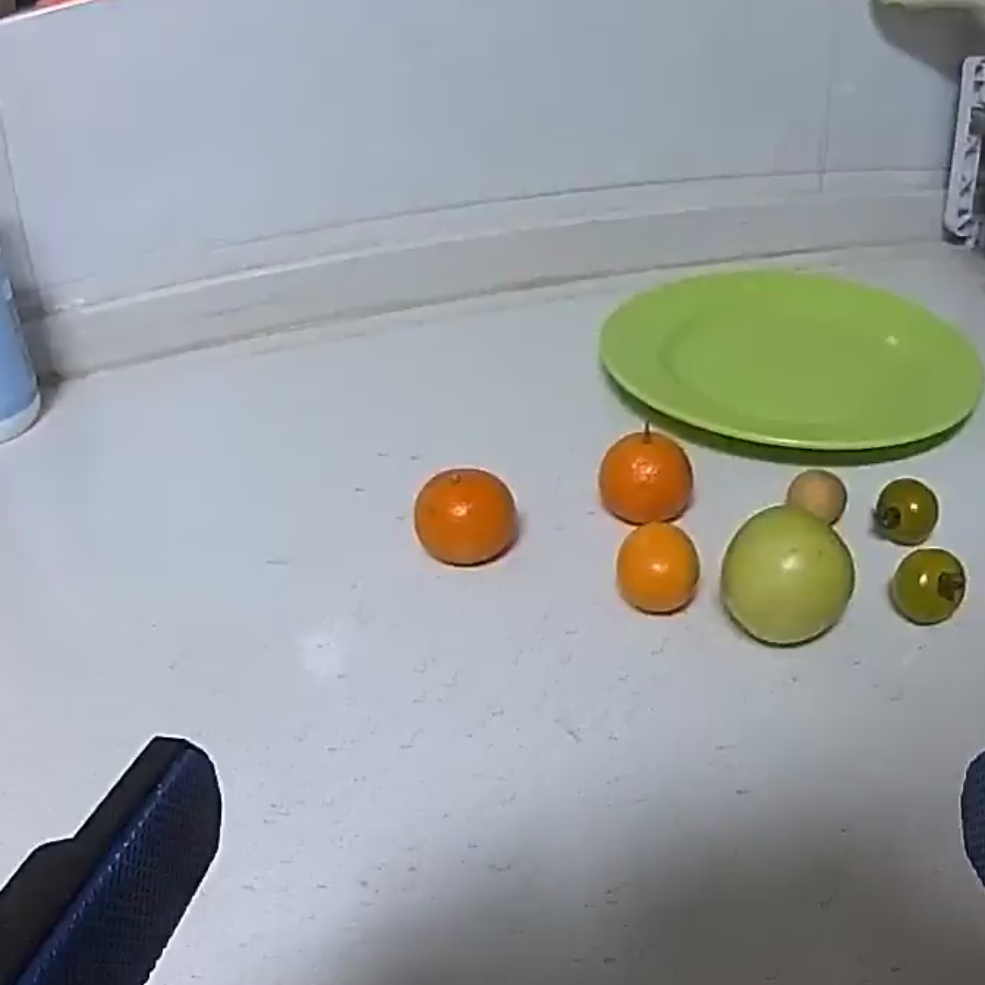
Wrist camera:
If I crop a thin strip at a time from the right side, which of the large green fruit at [784, 562] or the orange at [466, 522] stays in the picture longer?
[A] the orange [B] the large green fruit
Answer: [A] the orange
For the green plate at [776, 358] to come late in a sideways sweep across the picture, which side should the sweep start on, left or right?
[A] right [B] left
Answer: [B] left
Hit the large green fruit at [784, 562] from its right side, as seen in the image: would it move toward the picture's middle?
[A] yes [B] no
Answer: [A] yes
